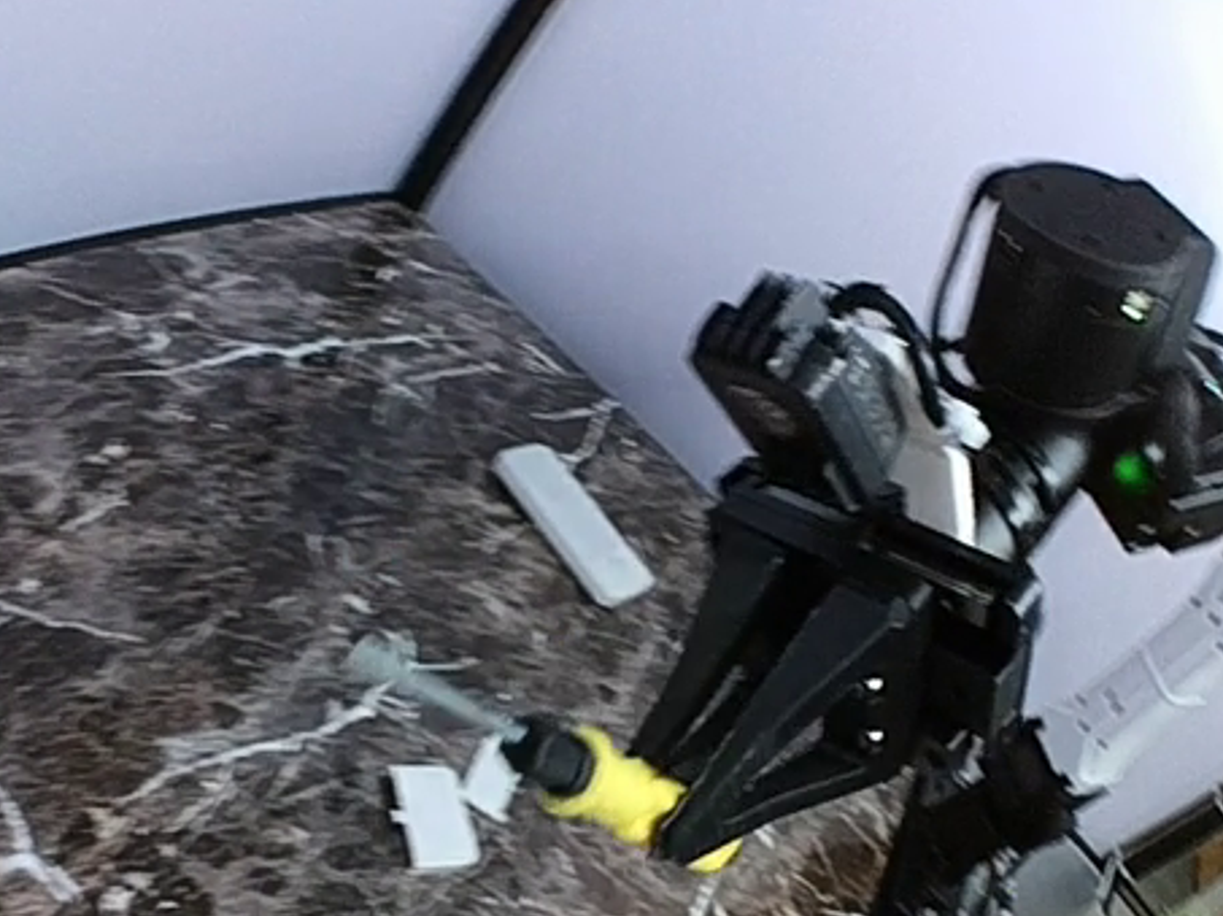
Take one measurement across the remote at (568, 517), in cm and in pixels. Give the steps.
Real span ~ 13.5 cm
Edge pixels: (516, 450), (632, 599)
Apparent span = sqrt((632 - 516)**2 + (599 - 450)**2) = 189 px
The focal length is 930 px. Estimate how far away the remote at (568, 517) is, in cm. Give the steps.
Depth = focal length * real span / apparent span = 930 * 13.5 / 189 = 66.4 cm
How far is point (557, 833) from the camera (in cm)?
49.1
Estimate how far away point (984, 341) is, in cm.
24.2
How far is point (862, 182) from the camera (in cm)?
70.7
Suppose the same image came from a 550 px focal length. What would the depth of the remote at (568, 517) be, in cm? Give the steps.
Depth = focal length * real span / apparent span = 550 * 13.5 / 189 = 39.3 cm
